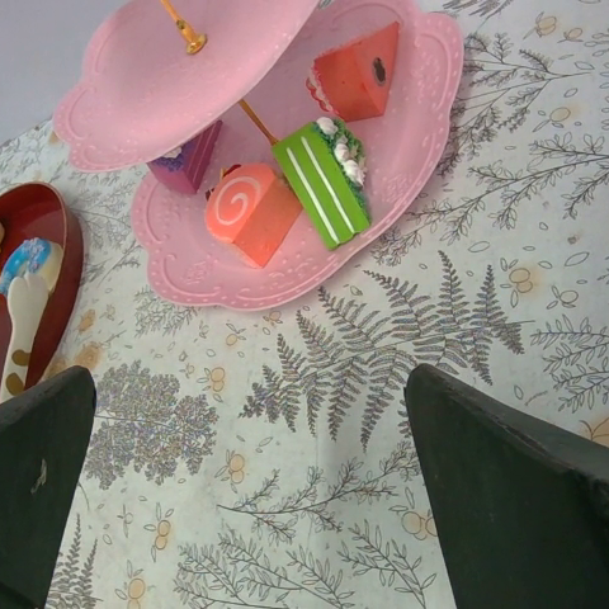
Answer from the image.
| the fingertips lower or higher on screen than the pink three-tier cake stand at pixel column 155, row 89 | lower |
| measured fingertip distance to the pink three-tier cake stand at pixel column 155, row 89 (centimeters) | 23.8 |
